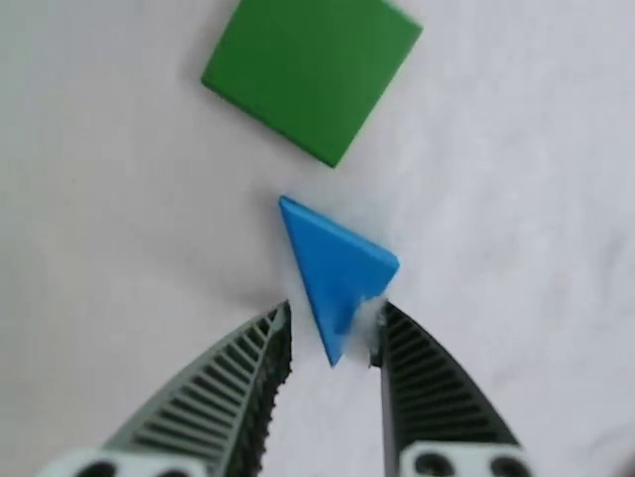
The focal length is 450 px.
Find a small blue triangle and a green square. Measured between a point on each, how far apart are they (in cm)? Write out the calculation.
Small blue triangle: pixel (337, 263), depth ≈ 11.3 cm
Green square: pixel (311, 78), depth ≈ 9.7 cm
Gap in the image plane ≈ 4.1 cm
Depth gap = 11.3 − 9.7 = 1.6 cm
Total distance = √(gap in the image plane² + depth gap²) = √(4.1² + 1.6²) = 4.4 cm
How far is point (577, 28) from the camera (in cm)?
10.3
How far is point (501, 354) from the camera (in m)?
0.128
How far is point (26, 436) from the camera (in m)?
0.135
